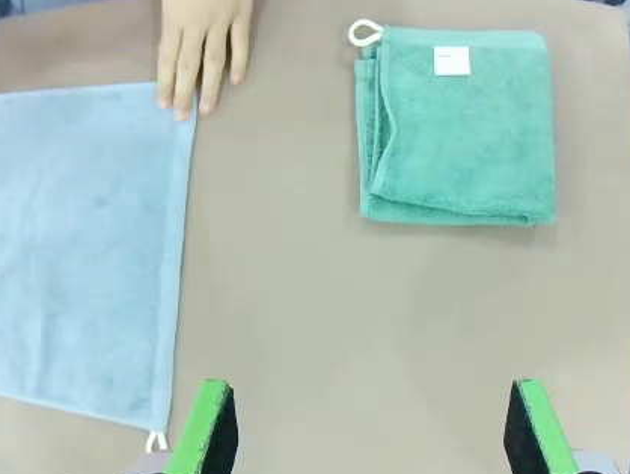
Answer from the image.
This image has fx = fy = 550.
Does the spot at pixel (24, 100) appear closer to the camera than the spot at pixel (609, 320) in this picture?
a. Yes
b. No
b. No

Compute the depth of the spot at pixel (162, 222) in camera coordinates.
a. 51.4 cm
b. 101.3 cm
a. 51.4 cm

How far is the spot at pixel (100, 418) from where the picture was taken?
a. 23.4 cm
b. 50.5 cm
b. 50.5 cm

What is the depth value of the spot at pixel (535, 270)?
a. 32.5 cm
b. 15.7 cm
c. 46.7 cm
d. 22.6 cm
c. 46.7 cm

